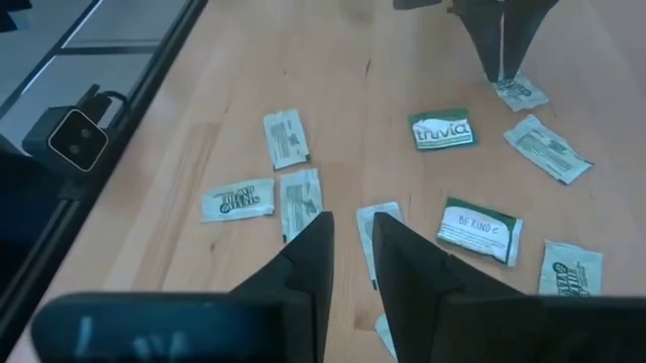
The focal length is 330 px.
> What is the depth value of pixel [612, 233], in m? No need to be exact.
0.22 meters
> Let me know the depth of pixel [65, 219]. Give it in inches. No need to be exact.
11 inches
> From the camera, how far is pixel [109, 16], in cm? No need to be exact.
202 centimeters
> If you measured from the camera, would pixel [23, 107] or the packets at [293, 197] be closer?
the packets at [293, 197]
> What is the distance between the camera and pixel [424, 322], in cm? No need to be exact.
7 centimeters
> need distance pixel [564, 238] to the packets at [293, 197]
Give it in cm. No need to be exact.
20 centimeters
